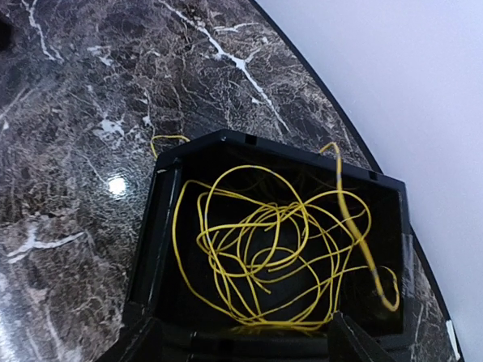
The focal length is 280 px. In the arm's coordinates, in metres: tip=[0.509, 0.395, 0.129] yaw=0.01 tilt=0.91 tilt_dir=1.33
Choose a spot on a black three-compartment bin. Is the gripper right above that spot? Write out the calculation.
Black three-compartment bin: at (202, 342)
Spot straight below the gripper: (225, 327)
Gap right in the picture ~ -0.011 m
Gap up in the picture ~ -0.008 m
Picture right, in the arm's axes = (cos(yaw), sin(yaw)) = (cos(0.01), sin(0.01)) = (1.000, 0.010)
Picture up, in the arm's axes = (-sin(yaw), cos(yaw)) = (-0.010, 1.000)
Move = gap right * picture right + gap up * picture up = -0.011 * (1.000, 0.010) + (-0.008) * (-0.010, 1.000) = (-0.011, -0.008) m
New position = tip + move = (0.509, 0.395) + (-0.011, -0.008) = (0.498, 0.387) m
Length of the move = sqrt((-0.011)**2 + (-0.008)**2) = 0.014 m
Lined up (within 0.02 m)? 0.014 < 0.02, so yes
